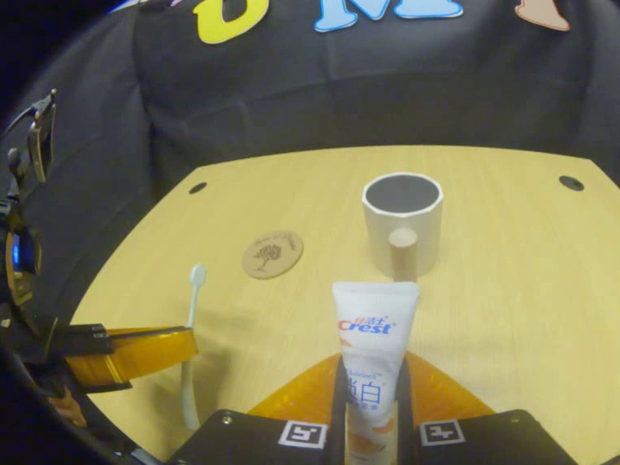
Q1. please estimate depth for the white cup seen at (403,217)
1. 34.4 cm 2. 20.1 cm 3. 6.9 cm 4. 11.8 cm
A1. 2. 20.1 cm

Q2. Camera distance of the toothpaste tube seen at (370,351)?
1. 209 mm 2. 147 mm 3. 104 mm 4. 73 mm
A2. 3. 104 mm

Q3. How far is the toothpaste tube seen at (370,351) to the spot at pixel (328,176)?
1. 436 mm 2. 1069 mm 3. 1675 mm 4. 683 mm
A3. 1. 436 mm

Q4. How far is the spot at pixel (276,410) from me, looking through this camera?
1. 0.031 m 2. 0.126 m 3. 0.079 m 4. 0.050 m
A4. 3. 0.079 m

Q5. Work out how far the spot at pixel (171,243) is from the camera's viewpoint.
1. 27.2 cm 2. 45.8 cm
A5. 2. 45.8 cm

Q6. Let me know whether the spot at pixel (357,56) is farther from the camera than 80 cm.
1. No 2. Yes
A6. 1. No

